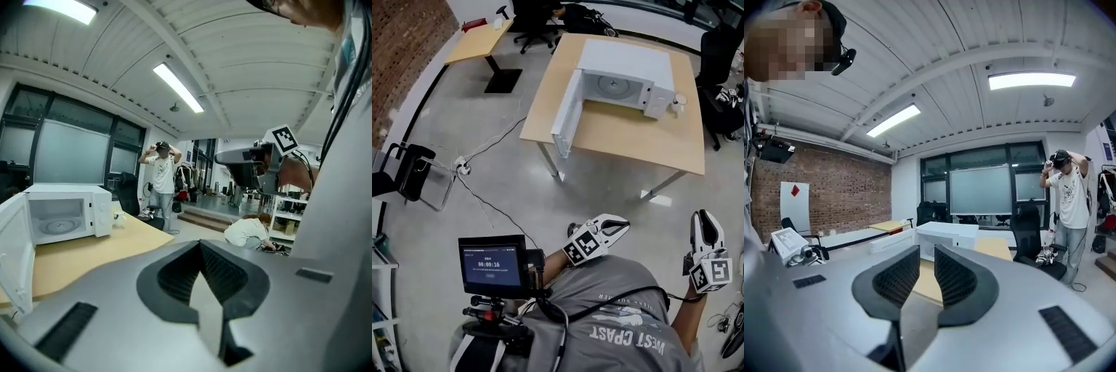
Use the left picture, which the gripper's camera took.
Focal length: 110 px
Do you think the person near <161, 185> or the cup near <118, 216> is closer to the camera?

Should be the cup.

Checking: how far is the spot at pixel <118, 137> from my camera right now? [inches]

104.0 inches.

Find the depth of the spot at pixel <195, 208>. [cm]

Depth: 367.0 centimetres.

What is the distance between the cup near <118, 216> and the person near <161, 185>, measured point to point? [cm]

Somewhere around 115.7 centimetres.

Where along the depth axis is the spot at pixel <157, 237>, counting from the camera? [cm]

Roughly 66.7 centimetres from the viewpoint.

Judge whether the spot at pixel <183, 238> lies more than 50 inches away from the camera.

yes

